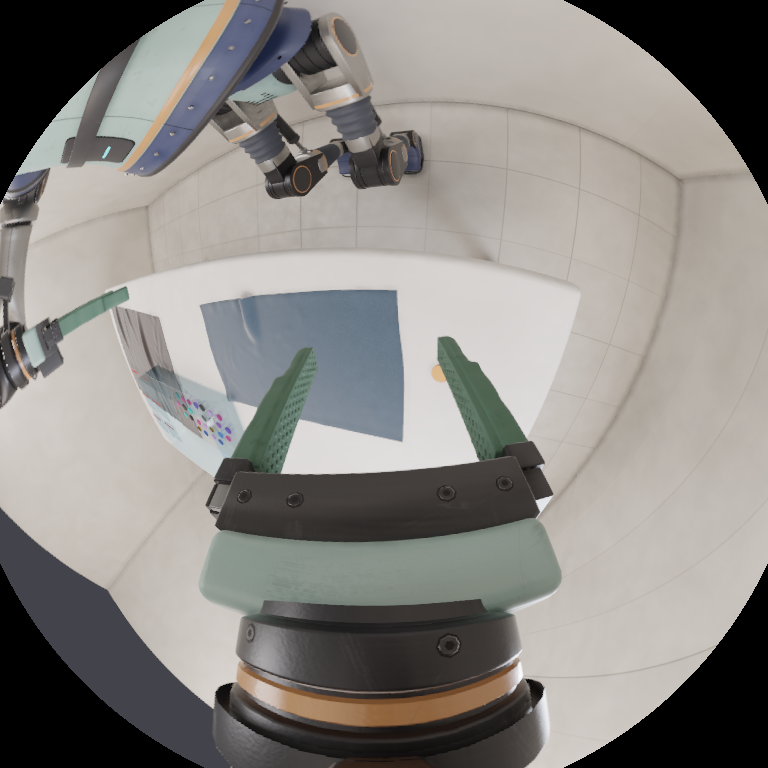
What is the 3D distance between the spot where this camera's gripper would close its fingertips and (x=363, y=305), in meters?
0.207

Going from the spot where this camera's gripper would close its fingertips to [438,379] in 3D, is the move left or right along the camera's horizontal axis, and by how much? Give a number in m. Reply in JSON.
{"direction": "right", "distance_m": 0.086}

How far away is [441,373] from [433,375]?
13mm

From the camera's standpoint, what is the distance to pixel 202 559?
67.59 inches

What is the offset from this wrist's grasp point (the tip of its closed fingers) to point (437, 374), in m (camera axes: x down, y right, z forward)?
(0.007, 0.083, 0.200)

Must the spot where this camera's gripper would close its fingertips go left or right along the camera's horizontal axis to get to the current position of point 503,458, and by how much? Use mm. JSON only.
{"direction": "right", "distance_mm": 38}

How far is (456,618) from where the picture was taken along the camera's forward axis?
2.7cm

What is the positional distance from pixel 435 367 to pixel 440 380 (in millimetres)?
22

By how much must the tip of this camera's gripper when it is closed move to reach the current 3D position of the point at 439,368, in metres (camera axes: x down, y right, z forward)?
(-0.002, 0.085, 0.194)

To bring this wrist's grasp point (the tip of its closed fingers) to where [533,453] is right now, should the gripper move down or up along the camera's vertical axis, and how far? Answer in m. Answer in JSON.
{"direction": "down", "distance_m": 0.044}

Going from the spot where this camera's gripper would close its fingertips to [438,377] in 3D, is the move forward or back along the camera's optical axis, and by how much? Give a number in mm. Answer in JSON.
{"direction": "forward", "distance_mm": 202}

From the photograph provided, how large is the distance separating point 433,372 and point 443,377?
1.6 centimetres

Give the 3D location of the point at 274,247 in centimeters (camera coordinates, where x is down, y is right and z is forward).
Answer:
(-71.5, -57.4, 112.2)

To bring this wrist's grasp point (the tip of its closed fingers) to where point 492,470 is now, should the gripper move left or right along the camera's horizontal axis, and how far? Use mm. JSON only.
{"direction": "right", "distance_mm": 33}

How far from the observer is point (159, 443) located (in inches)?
77.60

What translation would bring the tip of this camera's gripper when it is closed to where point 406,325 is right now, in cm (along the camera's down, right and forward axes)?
(-6.0, 3.7, 18.0)

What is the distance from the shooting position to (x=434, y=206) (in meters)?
0.816

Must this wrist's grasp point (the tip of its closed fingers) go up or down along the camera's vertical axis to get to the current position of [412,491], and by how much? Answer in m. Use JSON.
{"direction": "down", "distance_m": 0.046}

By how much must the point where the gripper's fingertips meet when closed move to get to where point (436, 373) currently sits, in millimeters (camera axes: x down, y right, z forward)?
(5, 82, 200)

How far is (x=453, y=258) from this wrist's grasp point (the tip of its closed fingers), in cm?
19.9
